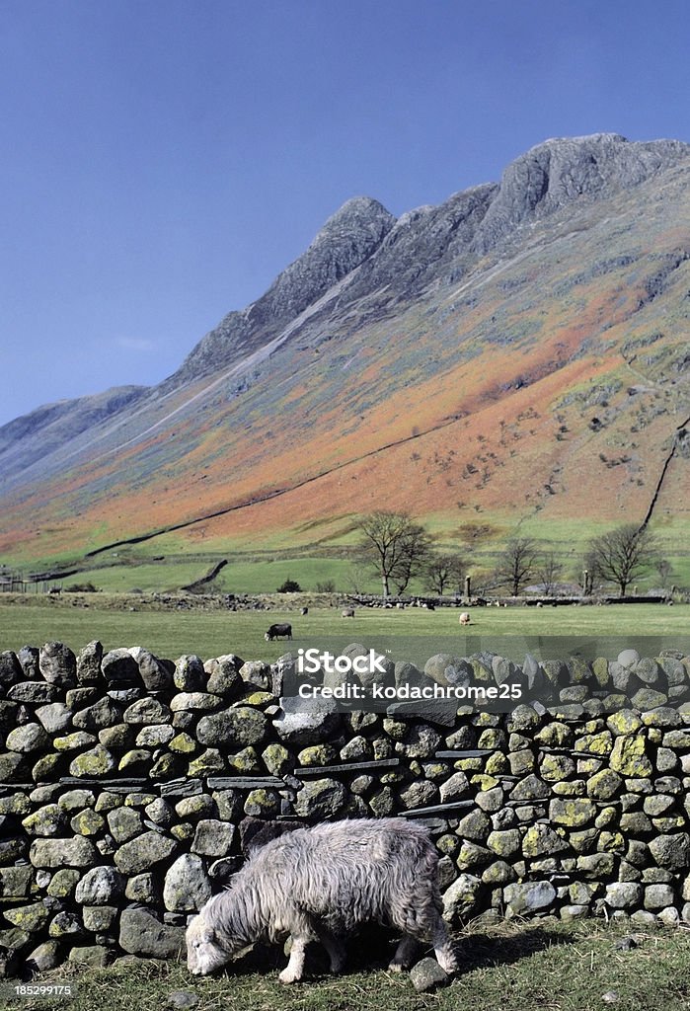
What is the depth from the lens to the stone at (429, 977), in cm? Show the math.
Edges: (412, 985), (441, 968)
Physical size parallel to the image plane ≈ 24.7 cm
Size in the image = sqrt((441 - 412)^2 + (985 - 968)^2) = 34 px
Focal length ≈ 830 px
Depth = focal length * physical size / size in the image = 830 * 24.7 / 34 = 603.0 cm
